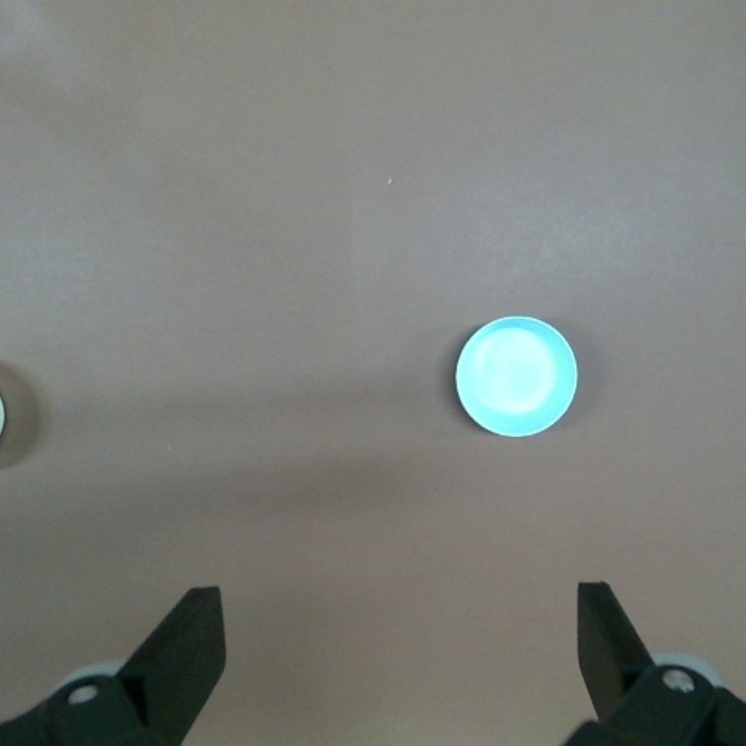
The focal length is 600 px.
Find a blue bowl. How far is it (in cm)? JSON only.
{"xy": [518, 372], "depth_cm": 63.7}
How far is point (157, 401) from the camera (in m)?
0.653
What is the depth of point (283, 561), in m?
0.673
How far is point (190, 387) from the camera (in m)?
0.650
